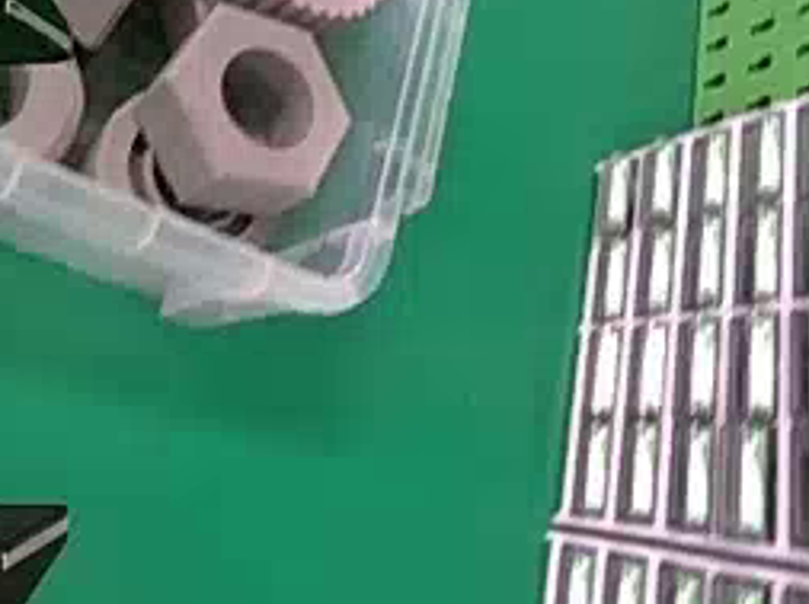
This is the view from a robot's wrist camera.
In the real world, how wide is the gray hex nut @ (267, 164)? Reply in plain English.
I'd estimate 8.5cm.

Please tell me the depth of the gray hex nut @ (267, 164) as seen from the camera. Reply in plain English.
I'd estimate 32.2cm.

